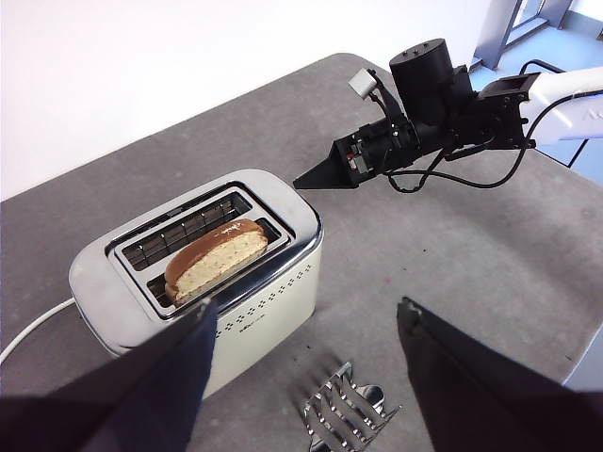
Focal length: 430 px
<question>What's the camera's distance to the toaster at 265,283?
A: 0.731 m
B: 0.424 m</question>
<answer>B</answer>
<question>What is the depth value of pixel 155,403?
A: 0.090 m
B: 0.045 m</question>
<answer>A</answer>
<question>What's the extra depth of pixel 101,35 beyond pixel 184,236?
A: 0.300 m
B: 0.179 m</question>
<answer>B</answer>
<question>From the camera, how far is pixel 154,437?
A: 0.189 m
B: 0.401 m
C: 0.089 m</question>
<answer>C</answer>
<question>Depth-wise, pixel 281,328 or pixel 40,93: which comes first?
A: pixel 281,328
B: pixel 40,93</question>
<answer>A</answer>
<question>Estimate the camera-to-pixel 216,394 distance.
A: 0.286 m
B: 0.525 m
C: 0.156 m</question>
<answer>B</answer>
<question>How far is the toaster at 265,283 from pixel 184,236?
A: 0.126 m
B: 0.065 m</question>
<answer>A</answer>
